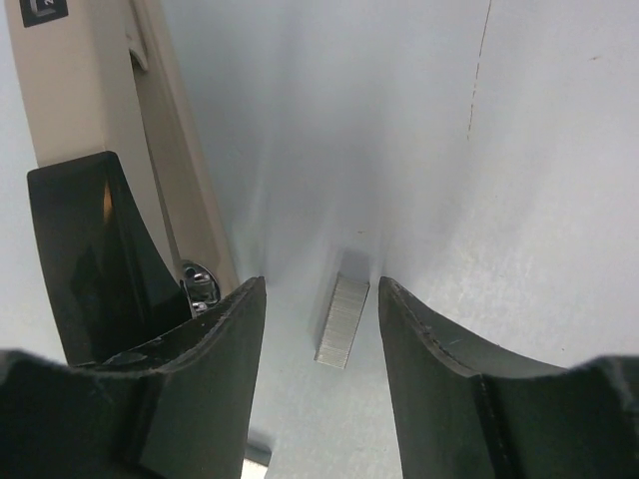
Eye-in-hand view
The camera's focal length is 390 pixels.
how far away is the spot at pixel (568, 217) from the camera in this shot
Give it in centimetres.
13.6 cm
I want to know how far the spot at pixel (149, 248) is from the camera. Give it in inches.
3.8 in
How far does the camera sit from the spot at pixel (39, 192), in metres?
0.094 m
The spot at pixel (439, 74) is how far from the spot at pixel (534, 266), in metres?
0.076 m
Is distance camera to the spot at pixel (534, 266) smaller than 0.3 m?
yes
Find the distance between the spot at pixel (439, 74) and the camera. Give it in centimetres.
13.1 cm
